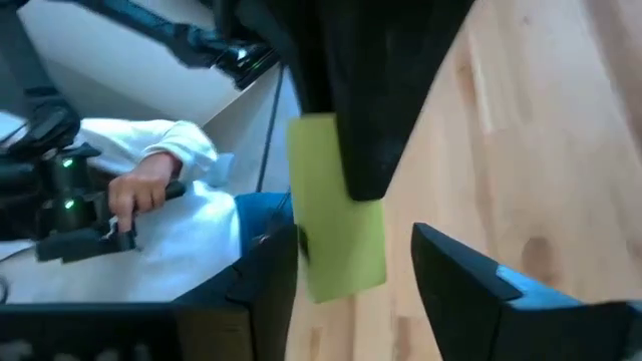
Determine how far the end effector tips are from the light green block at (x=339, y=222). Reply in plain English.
Straight-line range from the fingertips to the light green block at (x=339, y=222): 1.2 centimeters.
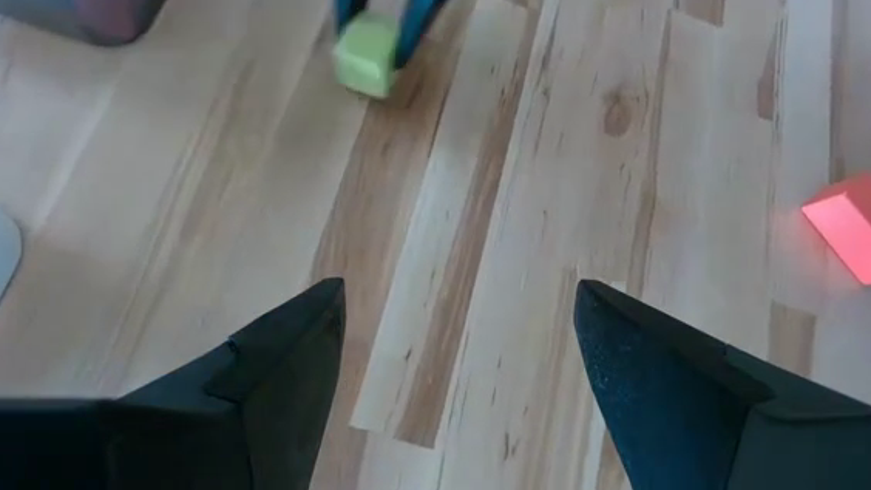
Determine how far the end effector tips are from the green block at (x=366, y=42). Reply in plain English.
Straight-line range from the fingertips to the green block at (x=366, y=42): 20.0 centimeters.
